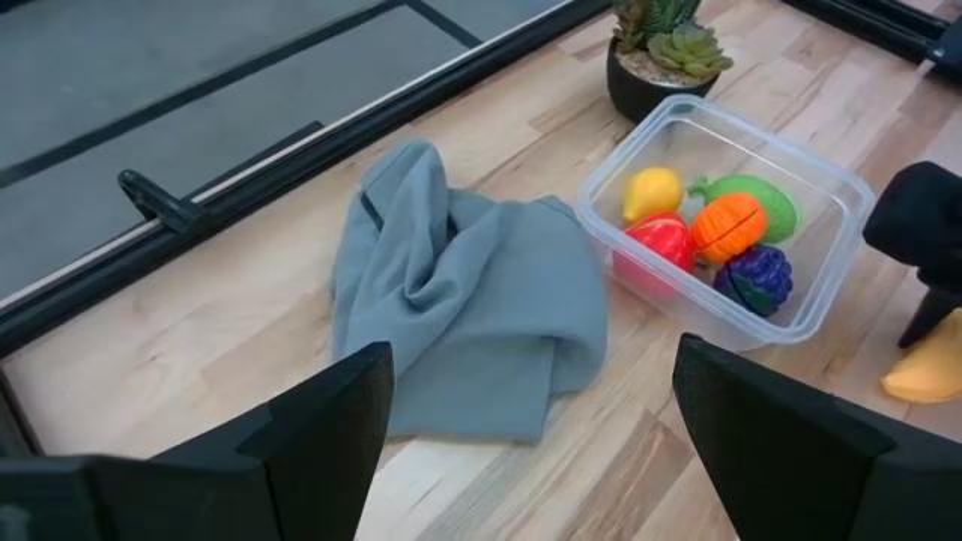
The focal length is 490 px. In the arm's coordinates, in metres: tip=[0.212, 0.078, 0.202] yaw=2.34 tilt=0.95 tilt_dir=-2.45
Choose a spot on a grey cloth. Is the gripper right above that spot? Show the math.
Grey cloth: at (468, 301)
Spot straight below the gripper: (465, 510)
Error right in the picture ~ -0.005 m
Error up in the picture ~ 0.112 m
Picture right, in the arm's axes = (cos(yaw), sin(yaw)) = (cos(2.34), sin(2.34)) = (-0.696, 0.718)
Picture up, in the arm's axes = (-sin(yaw), cos(yaw)) = (-0.718, -0.696)
Move = error right * picture right + error up * picture up = -0.005 * (-0.696, 0.718) + 0.112 * (-0.718, -0.696) = (-0.077, -0.082) m
New position = tip + move = (0.212, 0.078) + (-0.077, -0.082) = (0.135, -0.004) m
Length of the move = sqrt((-0.077)**2 + (-0.082)**2) = 0.112 m
Lined up (within 0.02 m)? 0.112 >= 0.02, so no
